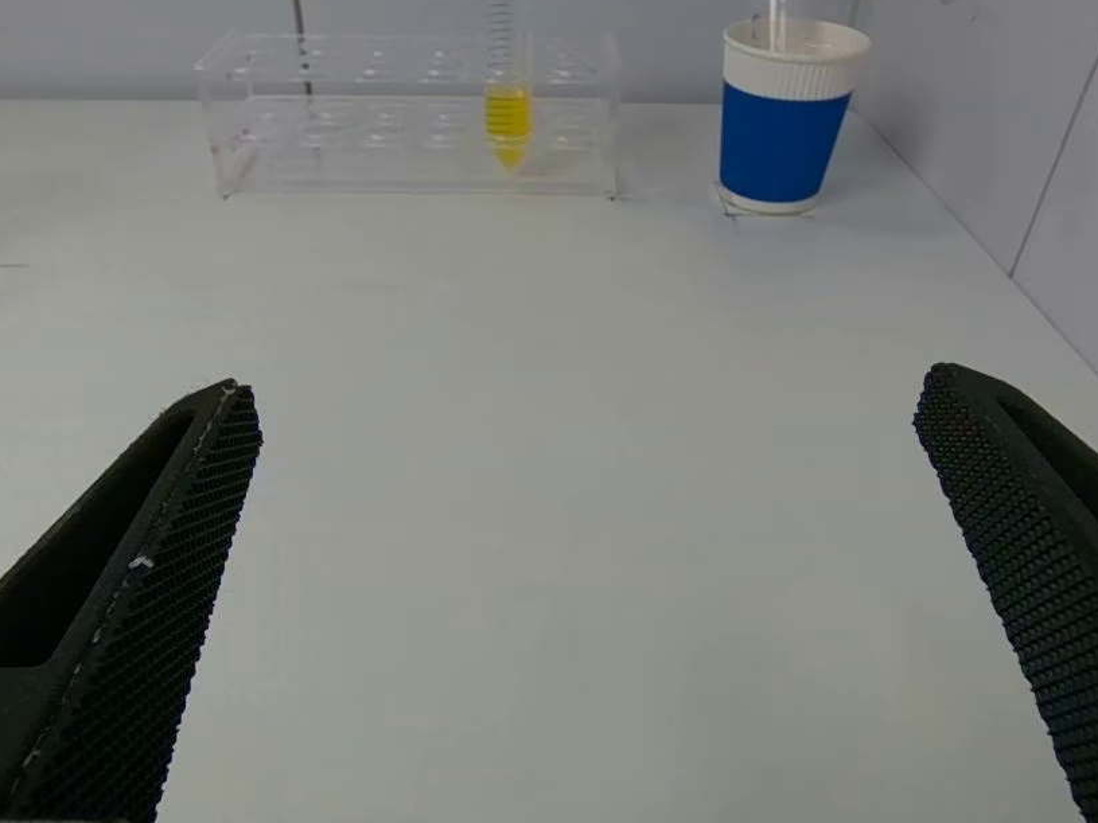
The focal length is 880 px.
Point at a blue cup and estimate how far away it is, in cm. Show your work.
Pixel: (786, 86)
Edge pixels: (790, 213), (797, 21)
Size in the image = sqrt((797 - 790)^2 + (213 - 21)^2) = 192 px
Real size ≈ 10.7 cm
Distance from the camera = focal length * real size / size in the image = 880 * 10.7 / 192 = 49.0 cm
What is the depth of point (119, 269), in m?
0.445
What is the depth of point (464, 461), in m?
0.330
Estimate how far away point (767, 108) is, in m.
0.464
